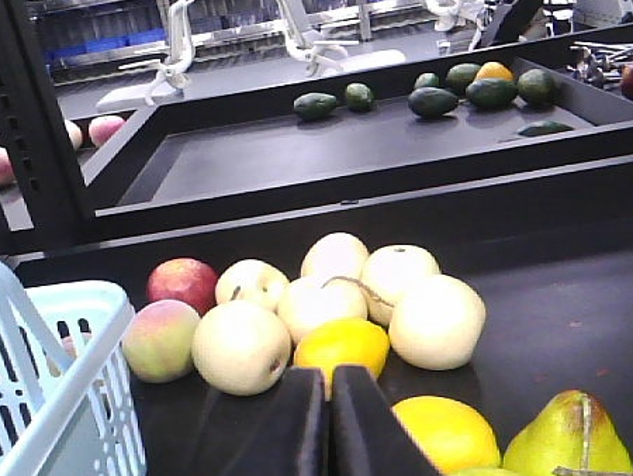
1. Need the farther of the point at (625, 295) and the point at (577, 211) from the camera.
The point at (577, 211) is further.
2. Need the farther of the point at (170, 192) and the point at (192, 397) from the camera.
The point at (170, 192) is further.
3. Need the farther of the point at (311, 261) and the point at (322, 134) from the camera.
The point at (322, 134) is further.
4. Depth estimate for the point at (103, 179), please.
Its depth is about 1136 mm.
